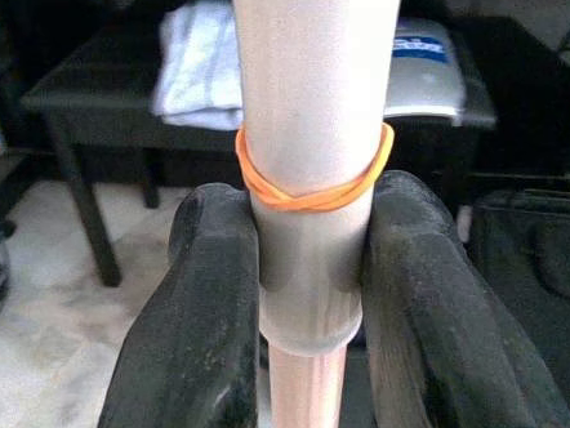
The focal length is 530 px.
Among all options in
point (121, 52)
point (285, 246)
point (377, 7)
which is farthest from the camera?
point (121, 52)

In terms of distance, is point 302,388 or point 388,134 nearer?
point 388,134

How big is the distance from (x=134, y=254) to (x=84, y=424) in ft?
1.191

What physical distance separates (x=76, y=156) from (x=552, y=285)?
751mm

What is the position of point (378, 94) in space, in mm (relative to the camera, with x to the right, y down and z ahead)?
(13, -16, 71)

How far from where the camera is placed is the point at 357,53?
0.064 m

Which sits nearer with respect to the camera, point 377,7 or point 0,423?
point 377,7

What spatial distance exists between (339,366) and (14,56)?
3.944ft

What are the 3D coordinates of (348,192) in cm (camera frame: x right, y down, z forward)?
(0.9, -0.3, 7.7)

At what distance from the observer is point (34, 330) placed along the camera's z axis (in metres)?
0.963

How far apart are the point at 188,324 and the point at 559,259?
2.786 feet

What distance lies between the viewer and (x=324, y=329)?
104mm

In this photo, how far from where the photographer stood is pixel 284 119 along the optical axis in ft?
0.228

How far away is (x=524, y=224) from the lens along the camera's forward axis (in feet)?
2.814

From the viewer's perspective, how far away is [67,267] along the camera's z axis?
3.539ft

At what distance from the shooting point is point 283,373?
12.2cm

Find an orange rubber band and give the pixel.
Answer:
(308,201)

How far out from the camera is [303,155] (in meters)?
0.072
